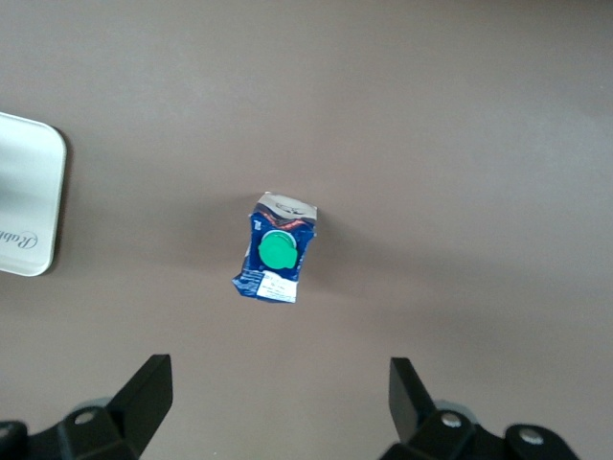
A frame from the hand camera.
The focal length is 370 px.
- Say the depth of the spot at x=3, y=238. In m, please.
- The spot at x=3, y=238 sits about 0.531 m away.
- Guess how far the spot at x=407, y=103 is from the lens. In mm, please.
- Looks like 495 mm.
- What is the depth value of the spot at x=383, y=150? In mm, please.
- Roughly 507 mm from the viewpoint.
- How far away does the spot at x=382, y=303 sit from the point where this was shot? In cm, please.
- That's 55.1 cm.
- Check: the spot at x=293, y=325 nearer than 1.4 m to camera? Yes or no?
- Yes.
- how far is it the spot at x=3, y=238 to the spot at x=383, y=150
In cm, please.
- Looks like 55.8 cm.
